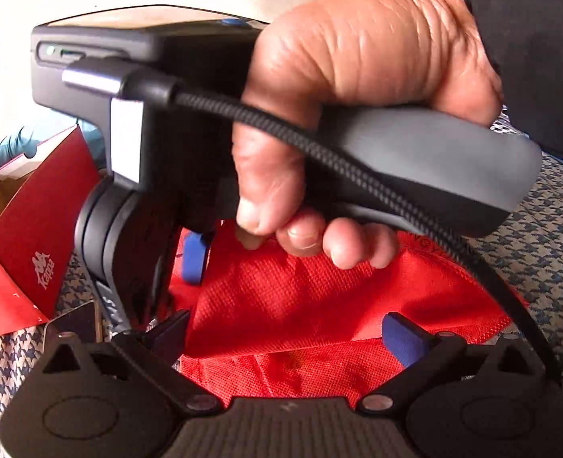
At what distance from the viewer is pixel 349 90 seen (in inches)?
3.02

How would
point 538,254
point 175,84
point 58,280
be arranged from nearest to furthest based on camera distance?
point 175,84
point 538,254
point 58,280

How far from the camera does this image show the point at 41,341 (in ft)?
0.70

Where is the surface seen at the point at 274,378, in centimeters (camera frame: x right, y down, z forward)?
(-0.5, 9.0, 16.5)

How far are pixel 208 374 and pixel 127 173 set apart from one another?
13.7 cm

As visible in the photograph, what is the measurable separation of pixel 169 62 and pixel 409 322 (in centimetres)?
12.8

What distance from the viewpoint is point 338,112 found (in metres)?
0.09

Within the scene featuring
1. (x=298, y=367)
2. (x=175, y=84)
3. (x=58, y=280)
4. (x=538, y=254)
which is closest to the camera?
(x=175, y=84)

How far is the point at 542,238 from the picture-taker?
22.1cm

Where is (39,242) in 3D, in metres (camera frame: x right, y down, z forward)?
(-0.269, 0.010, 0.250)

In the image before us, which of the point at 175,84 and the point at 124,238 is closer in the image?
the point at 175,84

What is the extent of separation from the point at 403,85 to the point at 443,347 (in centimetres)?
8.1

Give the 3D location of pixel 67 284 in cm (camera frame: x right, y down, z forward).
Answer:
(-25.1, 6.2, 27.8)

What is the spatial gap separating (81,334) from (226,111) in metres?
0.26

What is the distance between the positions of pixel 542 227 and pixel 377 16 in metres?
0.32

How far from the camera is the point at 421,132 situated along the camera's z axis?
3.35 inches

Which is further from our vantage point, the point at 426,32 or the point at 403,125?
the point at 403,125

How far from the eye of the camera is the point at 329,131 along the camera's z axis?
0.09 meters

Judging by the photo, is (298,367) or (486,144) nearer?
(486,144)

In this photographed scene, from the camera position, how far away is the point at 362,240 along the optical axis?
0.334 feet

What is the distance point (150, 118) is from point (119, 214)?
0.104 feet

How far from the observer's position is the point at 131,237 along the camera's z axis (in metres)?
0.09

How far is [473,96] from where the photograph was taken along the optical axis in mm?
74
